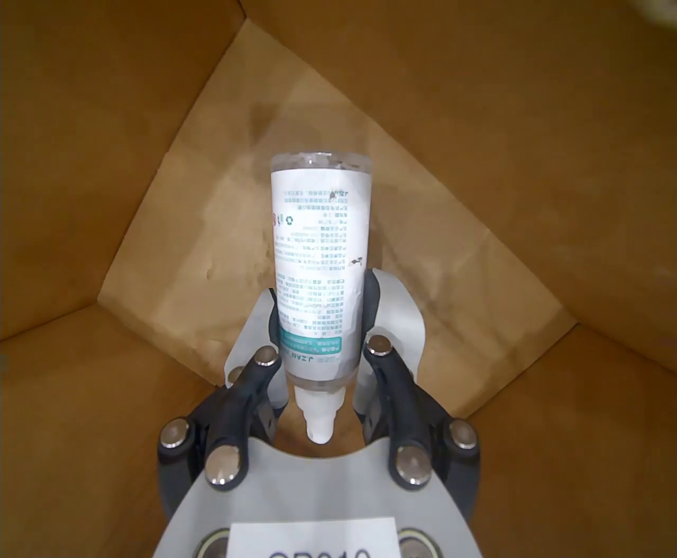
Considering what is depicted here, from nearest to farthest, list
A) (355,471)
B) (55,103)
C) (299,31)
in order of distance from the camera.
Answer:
(355,471)
(55,103)
(299,31)

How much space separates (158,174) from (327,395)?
0.560 feet

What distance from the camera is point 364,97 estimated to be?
0.133 metres

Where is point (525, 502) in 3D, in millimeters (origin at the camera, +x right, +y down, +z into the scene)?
(115, 130, 134)

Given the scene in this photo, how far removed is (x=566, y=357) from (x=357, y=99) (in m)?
0.218

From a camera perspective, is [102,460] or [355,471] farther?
[102,460]

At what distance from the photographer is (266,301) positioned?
11.2 centimetres

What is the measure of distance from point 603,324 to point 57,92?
0.291m

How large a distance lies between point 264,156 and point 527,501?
25.8 centimetres

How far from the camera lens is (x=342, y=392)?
117 millimetres

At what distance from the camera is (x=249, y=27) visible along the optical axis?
139 millimetres

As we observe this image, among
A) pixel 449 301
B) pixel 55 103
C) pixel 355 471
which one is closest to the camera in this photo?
pixel 355 471

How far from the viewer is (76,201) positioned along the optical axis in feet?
0.400

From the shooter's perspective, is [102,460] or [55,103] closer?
[55,103]

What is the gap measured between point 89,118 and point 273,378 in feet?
0.424

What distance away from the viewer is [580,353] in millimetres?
160

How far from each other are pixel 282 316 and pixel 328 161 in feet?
0.202

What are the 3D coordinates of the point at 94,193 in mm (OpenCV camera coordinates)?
(-122, -43, 128)

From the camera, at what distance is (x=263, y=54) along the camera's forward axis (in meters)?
0.142

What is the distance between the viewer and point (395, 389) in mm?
74

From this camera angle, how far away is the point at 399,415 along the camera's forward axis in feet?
0.223

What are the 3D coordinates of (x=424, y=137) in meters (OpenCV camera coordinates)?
(0.049, -0.070, 0.126)

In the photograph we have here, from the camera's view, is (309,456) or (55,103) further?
(309,456)
